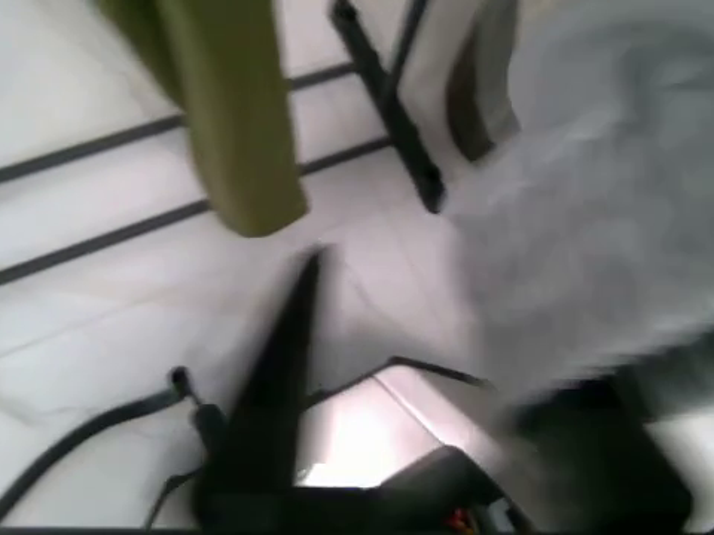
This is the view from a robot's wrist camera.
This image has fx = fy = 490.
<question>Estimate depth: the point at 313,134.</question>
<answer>Approximately 775 mm.</answer>
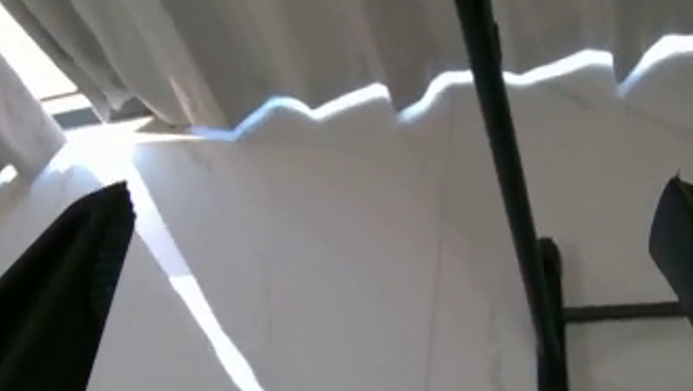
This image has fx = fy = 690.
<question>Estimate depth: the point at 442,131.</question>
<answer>Approximately 1295 mm.</answer>
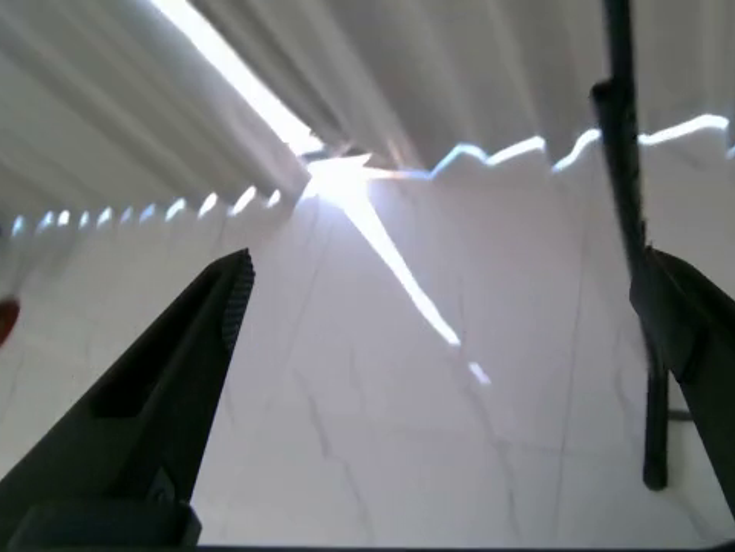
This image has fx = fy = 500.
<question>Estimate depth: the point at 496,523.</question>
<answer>Approximately 956 mm.</answer>
